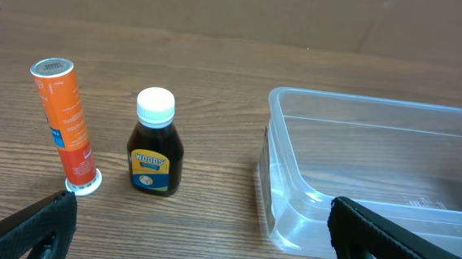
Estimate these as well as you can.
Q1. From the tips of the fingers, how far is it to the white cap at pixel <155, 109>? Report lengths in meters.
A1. 0.118 meters

